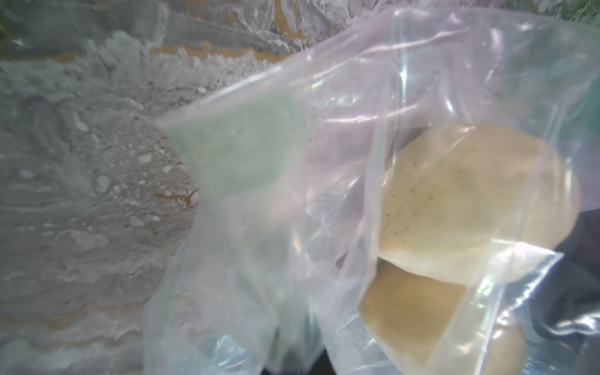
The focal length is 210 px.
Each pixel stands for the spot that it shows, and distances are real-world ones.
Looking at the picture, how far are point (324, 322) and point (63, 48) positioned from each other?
18.3 cm

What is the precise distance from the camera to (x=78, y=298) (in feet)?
0.271

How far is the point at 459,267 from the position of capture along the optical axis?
0.090 meters

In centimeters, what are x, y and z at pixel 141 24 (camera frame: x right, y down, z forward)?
(-5.0, -4.8, 6.7)

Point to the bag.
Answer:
(259, 194)

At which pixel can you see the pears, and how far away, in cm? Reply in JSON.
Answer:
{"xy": [470, 201], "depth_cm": 8.5}

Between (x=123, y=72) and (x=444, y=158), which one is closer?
(x=123, y=72)

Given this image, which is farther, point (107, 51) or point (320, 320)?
point (320, 320)

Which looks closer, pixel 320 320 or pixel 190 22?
pixel 190 22

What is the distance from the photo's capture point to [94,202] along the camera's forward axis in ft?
0.249

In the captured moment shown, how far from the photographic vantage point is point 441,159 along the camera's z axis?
93mm

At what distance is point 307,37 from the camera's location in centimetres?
9.0

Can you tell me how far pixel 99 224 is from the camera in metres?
0.078

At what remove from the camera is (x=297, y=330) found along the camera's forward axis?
0.072 meters

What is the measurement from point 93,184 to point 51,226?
0.063ft

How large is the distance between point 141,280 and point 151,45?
0.087 m

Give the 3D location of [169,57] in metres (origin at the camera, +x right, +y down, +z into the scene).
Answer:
(-0.044, -0.041, 0.073)

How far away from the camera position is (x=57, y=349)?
0.085 metres

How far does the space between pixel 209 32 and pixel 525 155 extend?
0.423 feet
